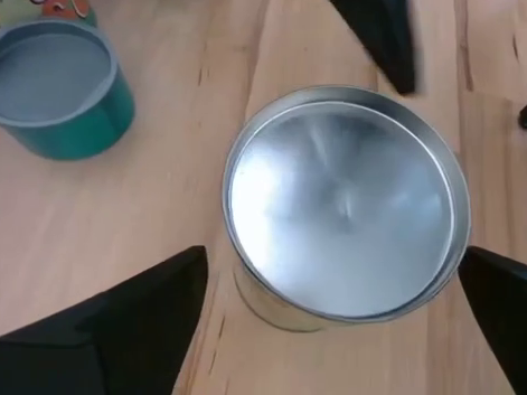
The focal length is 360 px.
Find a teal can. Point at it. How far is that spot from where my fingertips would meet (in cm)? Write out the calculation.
Where the fingertips would meet: pixel (340, 259), depth ≈ 10.9 cm
Teal can: pixel (45, 82), depth ≈ 17.6 cm
Ahead = object depth - fingertip depth = 17.6 - 10.9 = 6.7 cm
Right of the fingertips ≈ -13.8 cm
Down from the fingertips ≈ -7.5 cm
Straight-line distance = √(ahead² + right² + down²) = √(6.7² + (-13.8)² + (-7.5)²) = 17.1 cm
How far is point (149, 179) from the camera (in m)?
0.193
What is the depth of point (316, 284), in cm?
9.7
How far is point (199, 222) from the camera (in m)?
0.188
